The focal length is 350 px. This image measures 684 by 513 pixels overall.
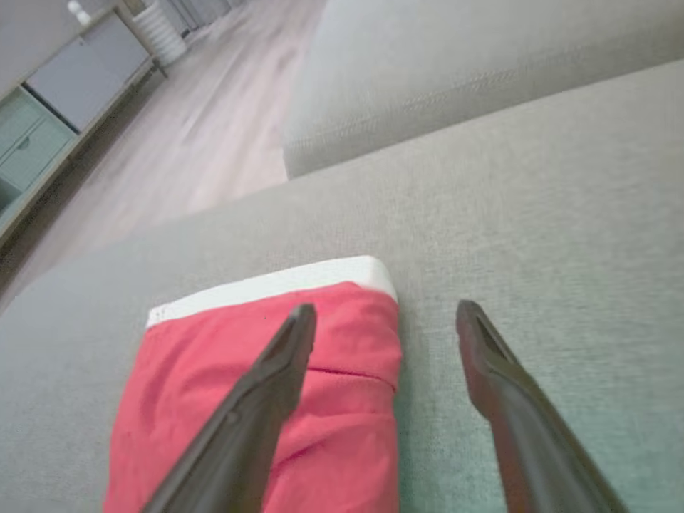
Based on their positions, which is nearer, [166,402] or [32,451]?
[166,402]

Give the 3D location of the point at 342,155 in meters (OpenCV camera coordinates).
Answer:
(0.002, -0.130, 0.470)

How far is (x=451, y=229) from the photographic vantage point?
0.21 metres

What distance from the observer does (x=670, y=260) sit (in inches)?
5.61

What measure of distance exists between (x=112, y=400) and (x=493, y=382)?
0.932ft

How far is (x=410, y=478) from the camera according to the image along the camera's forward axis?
5.46 inches

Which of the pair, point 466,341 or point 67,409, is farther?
point 67,409

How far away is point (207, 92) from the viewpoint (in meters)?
2.11

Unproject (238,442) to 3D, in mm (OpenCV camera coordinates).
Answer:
(-19, 34, 63)

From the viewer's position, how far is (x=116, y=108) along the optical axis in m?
2.95

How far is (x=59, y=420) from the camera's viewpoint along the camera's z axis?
0.916ft

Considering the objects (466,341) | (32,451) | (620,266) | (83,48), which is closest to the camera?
(466,341)

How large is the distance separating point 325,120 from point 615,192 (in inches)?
14.59

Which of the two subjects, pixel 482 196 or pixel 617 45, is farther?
pixel 617 45

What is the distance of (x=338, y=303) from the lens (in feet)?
0.53

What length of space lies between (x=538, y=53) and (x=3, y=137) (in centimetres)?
235.9

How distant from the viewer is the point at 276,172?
47.58 inches

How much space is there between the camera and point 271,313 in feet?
0.57

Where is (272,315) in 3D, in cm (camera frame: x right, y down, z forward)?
(-3.3, 2.9, 17.2)

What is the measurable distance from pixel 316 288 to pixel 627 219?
0.16 m

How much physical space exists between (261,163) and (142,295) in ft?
3.39

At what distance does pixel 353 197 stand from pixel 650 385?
21.9cm

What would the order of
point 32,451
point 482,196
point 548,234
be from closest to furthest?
point 548,234 < point 482,196 < point 32,451
